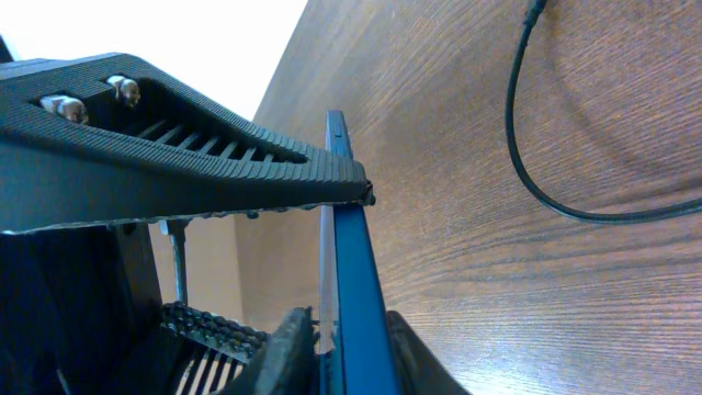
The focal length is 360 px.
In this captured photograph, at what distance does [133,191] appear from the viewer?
0.06 meters

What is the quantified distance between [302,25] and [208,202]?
528 mm

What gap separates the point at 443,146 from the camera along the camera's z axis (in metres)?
0.28

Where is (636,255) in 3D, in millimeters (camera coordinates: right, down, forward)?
(135, 28, 165)

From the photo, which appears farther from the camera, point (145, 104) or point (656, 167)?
point (656, 167)

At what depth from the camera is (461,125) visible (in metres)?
0.26

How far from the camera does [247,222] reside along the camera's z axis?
83.4 cm

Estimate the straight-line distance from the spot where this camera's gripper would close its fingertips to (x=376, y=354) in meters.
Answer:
0.03

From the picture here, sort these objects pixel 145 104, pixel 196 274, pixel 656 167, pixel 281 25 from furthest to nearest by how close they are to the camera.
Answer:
pixel 196 274 > pixel 281 25 > pixel 656 167 > pixel 145 104

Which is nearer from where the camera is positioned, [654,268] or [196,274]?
[654,268]

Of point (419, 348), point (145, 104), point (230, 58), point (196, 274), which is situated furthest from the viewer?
point (196, 274)

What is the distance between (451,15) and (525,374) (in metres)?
0.25

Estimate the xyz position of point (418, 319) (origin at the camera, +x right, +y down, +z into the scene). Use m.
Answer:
(0.060, 0.105, 0.302)

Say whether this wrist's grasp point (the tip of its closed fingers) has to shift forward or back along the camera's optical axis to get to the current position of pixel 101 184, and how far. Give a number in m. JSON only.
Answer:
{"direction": "back", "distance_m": 0.033}

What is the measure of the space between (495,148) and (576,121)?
0.05 metres

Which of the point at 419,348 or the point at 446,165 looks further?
the point at 446,165

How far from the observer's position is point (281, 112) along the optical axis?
61.9 cm

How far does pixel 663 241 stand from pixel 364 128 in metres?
0.27

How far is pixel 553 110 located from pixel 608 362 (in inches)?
5.28

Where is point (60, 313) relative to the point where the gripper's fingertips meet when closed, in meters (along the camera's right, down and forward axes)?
(-0.083, -0.001, 0.008)

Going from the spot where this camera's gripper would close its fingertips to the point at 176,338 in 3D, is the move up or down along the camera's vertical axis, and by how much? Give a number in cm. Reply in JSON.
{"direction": "down", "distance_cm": 2.0}

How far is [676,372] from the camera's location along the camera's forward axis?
0.15 metres

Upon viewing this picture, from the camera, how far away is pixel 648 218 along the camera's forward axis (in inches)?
6.29

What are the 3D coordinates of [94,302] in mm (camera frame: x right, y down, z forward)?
(-83, 35, 116)

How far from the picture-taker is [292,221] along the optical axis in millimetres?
571

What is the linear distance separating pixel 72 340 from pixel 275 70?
1.975 ft

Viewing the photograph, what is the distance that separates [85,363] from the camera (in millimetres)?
113
